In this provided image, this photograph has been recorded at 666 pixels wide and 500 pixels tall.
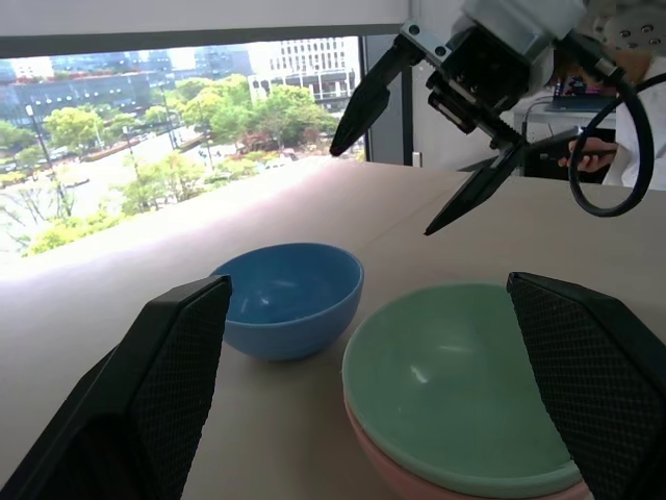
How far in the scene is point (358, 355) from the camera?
245 mm

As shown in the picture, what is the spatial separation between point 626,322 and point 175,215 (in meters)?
0.693

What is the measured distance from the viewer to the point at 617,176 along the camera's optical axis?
33.22 inches

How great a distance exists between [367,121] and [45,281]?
46.2cm

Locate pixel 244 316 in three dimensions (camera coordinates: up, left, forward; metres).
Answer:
(-0.058, 0.080, 0.364)

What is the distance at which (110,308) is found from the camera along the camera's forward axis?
41.9 cm

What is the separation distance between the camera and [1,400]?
1.007 feet

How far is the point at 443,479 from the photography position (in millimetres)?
160

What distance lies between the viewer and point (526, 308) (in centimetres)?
9.5

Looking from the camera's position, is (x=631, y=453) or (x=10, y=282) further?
(x=10, y=282)

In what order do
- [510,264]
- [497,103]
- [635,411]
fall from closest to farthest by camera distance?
[635,411]
[497,103]
[510,264]

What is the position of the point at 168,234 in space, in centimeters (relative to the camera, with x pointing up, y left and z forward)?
(2.2, 24.1, 59.5)

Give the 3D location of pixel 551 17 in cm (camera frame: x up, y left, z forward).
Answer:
(10.9, -10.1, 19.1)

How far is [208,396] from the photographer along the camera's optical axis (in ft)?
0.279

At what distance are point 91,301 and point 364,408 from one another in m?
0.349

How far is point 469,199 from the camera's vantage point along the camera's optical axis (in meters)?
0.241

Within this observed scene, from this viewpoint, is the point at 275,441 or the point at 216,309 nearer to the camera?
the point at 216,309

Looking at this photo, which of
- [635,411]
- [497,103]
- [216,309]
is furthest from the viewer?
[497,103]

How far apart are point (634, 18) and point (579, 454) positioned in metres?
0.260

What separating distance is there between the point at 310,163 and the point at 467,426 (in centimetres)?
74.9

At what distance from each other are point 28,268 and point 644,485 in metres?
0.660

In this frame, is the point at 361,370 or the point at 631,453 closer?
the point at 631,453

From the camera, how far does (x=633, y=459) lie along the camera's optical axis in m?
0.062
